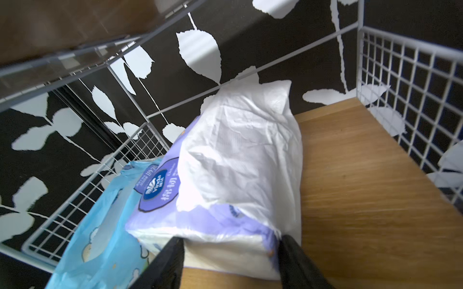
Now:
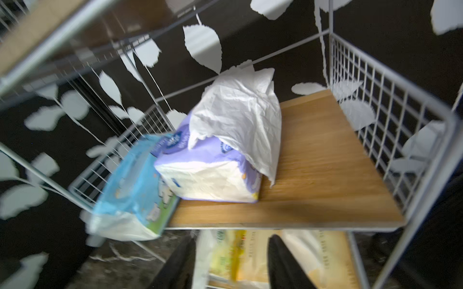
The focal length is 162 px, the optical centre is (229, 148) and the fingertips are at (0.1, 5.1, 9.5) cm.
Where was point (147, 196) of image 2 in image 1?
[121, 266]
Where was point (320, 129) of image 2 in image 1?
[356, 155]
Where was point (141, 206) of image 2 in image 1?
[110, 286]
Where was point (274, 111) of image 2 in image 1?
[296, 142]
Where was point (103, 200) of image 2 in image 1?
[60, 271]
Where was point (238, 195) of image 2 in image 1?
[257, 271]
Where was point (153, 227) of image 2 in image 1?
out of view
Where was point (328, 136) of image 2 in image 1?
[371, 167]
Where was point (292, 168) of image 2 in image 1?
[325, 216]
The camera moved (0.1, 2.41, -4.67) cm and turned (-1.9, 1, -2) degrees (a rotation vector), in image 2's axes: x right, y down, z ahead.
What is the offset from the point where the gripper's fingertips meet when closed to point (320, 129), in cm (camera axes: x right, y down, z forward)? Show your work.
Match in image 1: (356, 155)
Lens distortion: small
With the camera's turn undone = (356, 155) rotated by (1.9, -1, 2) degrees = (351, 154)
Shift in x = 351 − 320 = 31 px
Pixels from centre = 351 − 229 = 122 px
Depth = (focal length × move right − pixels from centre × move ahead) / shift = (162 × 0.1 − 122 × (-4.67)) / 31 = (16.2 − (-569.74)) / 31 = 585.94 / 31 = 18.9 cm
Right of the camera ≈ 10.7 cm
Down from the camera ≈ -2.0 cm
Offset = (right, down, depth) − fingertips = (10.7, -2.0, 18.9) − (0.1, 5.1, 9.5) = (10.6, -7.1, 9.4) cm
Would closing now pinch that exact spot? no
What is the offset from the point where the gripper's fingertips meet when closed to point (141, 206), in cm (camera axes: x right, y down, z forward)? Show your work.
Match in image 1: (110, 286)
Lens distortion: small
With the camera's turn undone = (110, 286) rotated by (1.9, -1, 2) degrees = (104, 275)
Shift in y = 275 − 206 = 69 px
Pixels from centre = 275 − 148 = 127 px
Depth = (focal length × move down − pixels from centre × move ahead) / shift = (162 × 2.41 − 127 × (-4.67)) / 69 = (390.42 − (-593.09)) / 69 = 983.51 / 69 = 14.3 cm
Right of the camera ≈ -7.8 cm
Down from the camera ≈ 4.8 cm
Offset = (right, down, depth) − fingertips = (-7.8, 4.8, 14.3) − (0.1, 5.1, 9.5) = (-7.9, -0.3, 4.8) cm
Would closing now pinch that exact spot? no
